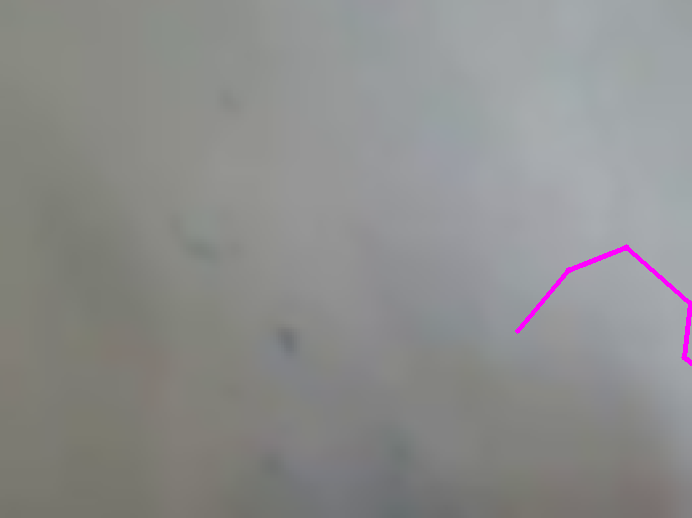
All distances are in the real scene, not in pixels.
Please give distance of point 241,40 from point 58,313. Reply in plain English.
86 millimetres or so.
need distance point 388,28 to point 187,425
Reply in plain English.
~114 millimetres
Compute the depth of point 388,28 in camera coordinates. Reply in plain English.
254 millimetres, roughly.
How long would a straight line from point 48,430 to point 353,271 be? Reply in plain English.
Estimated: 91 millimetres.
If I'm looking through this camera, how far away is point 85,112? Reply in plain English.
Close to 269 millimetres.
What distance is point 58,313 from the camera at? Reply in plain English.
Somewhere near 264 millimetres.
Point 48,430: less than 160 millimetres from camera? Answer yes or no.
No.
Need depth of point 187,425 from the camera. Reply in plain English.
The camera is 252 millimetres from point 187,425.
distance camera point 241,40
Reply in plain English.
That's 262 millimetres.
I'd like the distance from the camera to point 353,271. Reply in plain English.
Maybe 248 millimetres.
